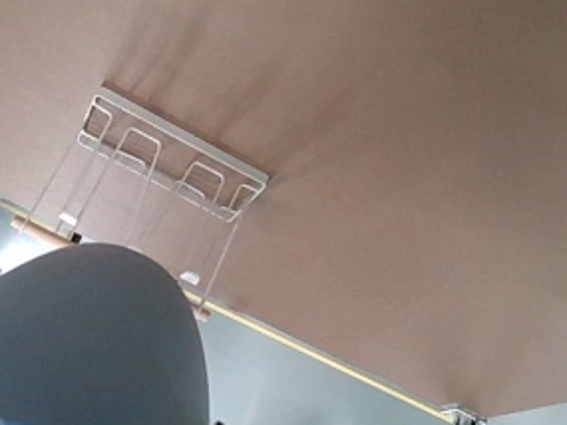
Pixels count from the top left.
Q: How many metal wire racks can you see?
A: Just one
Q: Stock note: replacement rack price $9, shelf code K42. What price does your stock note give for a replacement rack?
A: $9
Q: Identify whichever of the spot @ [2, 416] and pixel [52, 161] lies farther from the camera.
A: Pixel [52, 161]
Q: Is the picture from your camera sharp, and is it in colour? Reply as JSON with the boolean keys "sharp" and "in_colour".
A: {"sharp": false, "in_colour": true}
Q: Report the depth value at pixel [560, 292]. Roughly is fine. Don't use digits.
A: Nine hundred seventy-seven millimetres
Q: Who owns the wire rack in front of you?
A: I can't tell who owns the rack from a photo.
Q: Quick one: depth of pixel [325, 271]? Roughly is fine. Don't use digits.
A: One thousand one hundred forty-seven millimetres
